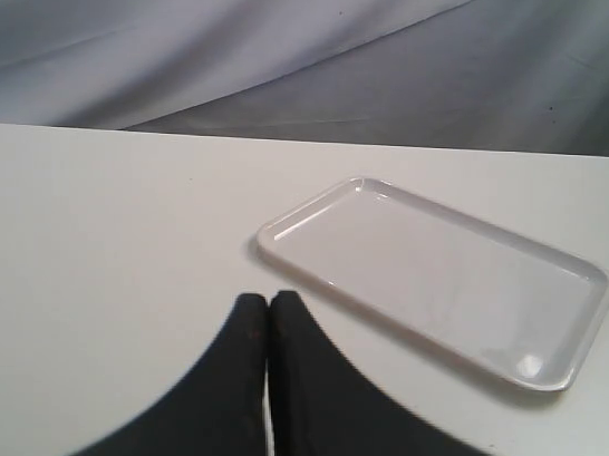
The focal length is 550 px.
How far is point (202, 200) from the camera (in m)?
0.556
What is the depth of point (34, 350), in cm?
36.8
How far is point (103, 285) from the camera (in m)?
0.430
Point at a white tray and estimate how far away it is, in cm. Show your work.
Location: (516, 304)
Edge pixels: (299, 207), (591, 340)
Size in the image = sqrt((591 - 299)^2 + (340 - 207)^2) = 321 px
Real size: about 25.9 cm
Distance = focal length * real size / size in the image = 550 * 25.9 / 321 = 44.4 cm
